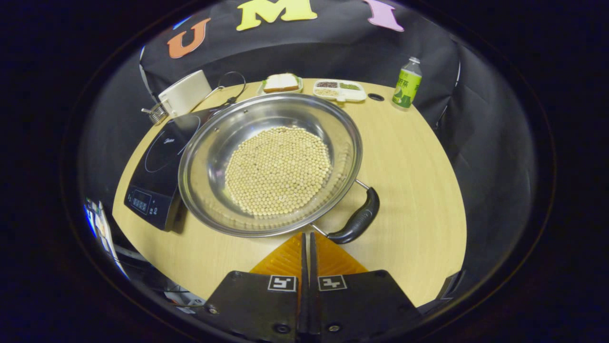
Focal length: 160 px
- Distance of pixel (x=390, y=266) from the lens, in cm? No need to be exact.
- 16 centimeters or so.
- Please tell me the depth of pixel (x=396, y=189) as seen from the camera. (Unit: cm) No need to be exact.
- Around 23 centimeters.
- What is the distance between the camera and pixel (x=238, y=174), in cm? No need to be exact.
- Its depth is about 23 centimeters.
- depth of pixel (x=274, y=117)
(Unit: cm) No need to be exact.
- Approximately 27 centimeters.
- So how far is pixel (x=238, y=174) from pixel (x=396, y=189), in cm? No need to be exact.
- approx 27 centimeters
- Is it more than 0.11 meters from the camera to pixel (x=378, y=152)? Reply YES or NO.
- YES
